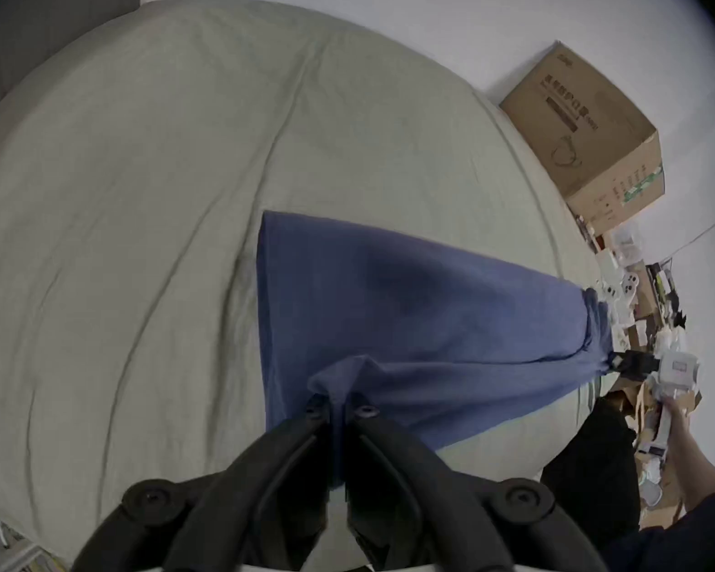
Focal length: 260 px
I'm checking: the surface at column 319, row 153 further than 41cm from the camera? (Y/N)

N.

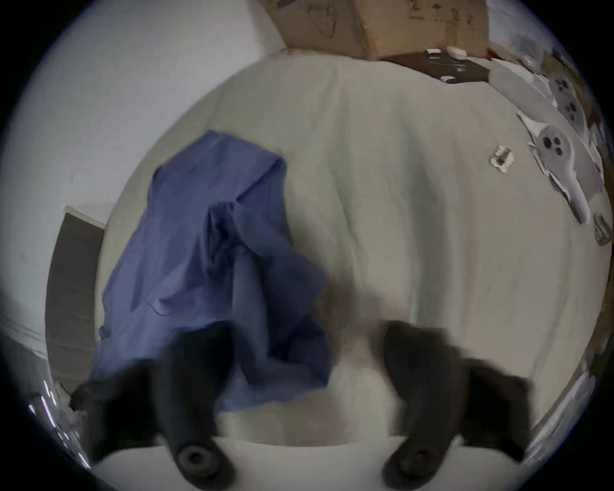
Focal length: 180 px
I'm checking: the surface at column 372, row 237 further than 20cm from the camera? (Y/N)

N.

